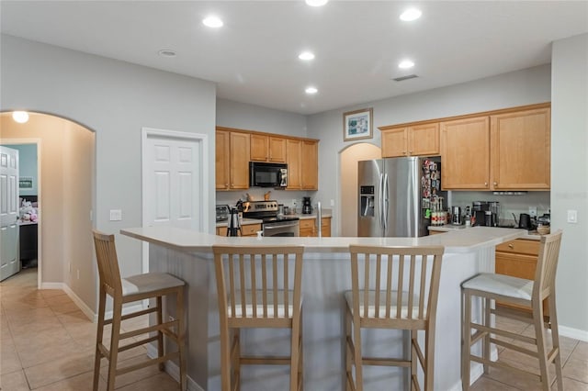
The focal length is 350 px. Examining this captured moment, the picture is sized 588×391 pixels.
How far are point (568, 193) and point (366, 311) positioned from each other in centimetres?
284

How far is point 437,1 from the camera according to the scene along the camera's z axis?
269 cm

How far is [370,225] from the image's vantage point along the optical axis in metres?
5.11

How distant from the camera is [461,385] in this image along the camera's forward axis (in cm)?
243

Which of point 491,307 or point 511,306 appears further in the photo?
point 511,306

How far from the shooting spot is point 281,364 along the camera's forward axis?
2100 millimetres

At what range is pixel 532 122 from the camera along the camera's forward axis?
4.05m

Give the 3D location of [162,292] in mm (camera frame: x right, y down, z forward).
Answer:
(-862, 633, 2309)

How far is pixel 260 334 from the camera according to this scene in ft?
7.19

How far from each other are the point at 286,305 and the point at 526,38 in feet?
11.2

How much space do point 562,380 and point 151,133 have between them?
175 inches

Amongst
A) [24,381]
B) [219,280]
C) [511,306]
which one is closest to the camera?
[219,280]

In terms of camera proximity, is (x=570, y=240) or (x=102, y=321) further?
(x=570, y=240)

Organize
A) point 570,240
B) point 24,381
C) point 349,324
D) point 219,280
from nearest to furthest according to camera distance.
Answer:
point 219,280 < point 349,324 < point 24,381 < point 570,240

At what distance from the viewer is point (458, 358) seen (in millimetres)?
2424

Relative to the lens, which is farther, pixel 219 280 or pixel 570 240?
pixel 570 240

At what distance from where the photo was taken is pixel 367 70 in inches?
168

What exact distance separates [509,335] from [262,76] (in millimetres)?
3747

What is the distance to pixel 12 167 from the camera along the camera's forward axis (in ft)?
19.6

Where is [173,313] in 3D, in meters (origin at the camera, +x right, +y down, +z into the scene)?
(-0.91, 0.89, 2.65)

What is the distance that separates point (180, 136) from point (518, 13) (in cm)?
365

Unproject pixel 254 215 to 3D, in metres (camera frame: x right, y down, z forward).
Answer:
(-0.65, 0.33, 5.92)

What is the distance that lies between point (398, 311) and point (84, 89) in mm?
3704
